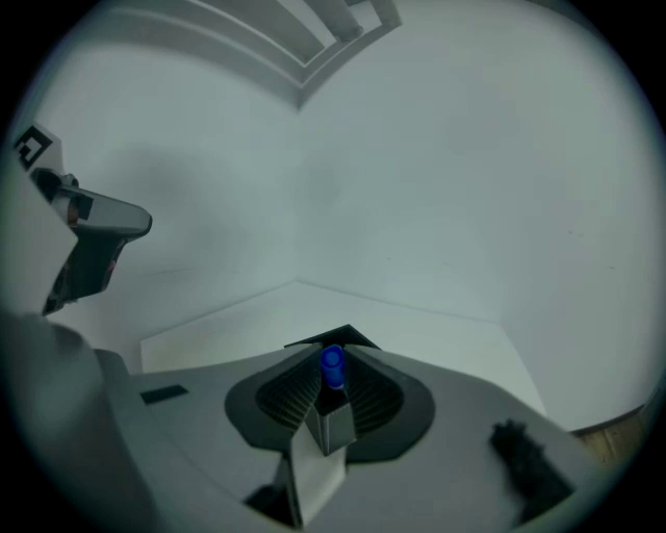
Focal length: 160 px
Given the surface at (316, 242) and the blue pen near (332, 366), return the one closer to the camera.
Closer: the blue pen near (332, 366)
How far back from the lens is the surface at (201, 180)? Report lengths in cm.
Looks like 34.0 centimeters.
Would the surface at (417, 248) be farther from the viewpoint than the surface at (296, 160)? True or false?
false
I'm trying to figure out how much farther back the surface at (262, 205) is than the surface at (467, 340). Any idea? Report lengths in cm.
Just about 24.0 centimeters.
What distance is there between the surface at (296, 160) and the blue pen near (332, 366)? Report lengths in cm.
Approximately 76.0 centimeters.
